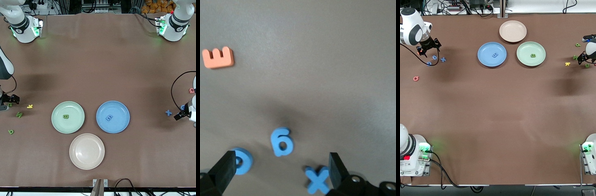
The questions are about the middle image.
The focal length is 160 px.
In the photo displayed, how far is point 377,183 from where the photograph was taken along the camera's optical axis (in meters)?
0.20

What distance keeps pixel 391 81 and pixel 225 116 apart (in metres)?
0.20

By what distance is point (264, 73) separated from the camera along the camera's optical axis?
0.597ft

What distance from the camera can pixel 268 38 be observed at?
6.97 inches

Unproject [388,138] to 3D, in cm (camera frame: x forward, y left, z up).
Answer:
(19.1, -10.8, -4.9)

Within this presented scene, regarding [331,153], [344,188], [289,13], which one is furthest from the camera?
[289,13]

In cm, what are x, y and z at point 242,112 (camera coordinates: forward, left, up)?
(18.7, 6.7, -1.7)

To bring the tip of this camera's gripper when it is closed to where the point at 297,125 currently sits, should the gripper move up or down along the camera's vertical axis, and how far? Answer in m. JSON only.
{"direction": "up", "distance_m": 0.031}

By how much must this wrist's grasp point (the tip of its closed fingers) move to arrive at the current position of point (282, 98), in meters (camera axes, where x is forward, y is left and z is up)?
(0.022, 0.003, 0.063)

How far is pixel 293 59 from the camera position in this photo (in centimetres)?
18.0

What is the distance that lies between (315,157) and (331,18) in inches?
6.37

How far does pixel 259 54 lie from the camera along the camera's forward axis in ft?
0.59

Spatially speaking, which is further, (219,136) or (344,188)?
(219,136)

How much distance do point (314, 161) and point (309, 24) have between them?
0.16 meters

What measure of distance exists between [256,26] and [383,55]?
5.73 inches

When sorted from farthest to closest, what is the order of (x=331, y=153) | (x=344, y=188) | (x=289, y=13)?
1. (x=289, y=13)
2. (x=331, y=153)
3. (x=344, y=188)

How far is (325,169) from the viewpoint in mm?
188

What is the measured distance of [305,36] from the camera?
6.96 inches

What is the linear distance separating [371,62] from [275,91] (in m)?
0.12

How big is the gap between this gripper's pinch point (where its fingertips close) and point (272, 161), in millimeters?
39

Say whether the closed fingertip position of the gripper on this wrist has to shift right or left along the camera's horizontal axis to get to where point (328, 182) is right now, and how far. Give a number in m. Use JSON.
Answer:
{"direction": "right", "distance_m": 0.055}

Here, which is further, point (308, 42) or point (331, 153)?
point (308, 42)

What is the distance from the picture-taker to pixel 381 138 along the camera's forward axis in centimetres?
19.1

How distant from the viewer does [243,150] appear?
0.19 meters

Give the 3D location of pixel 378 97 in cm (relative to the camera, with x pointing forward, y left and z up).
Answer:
(18.5, -9.3, 0.1)

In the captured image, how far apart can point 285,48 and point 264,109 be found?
2.91 inches

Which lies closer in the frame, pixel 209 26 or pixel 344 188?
pixel 344 188
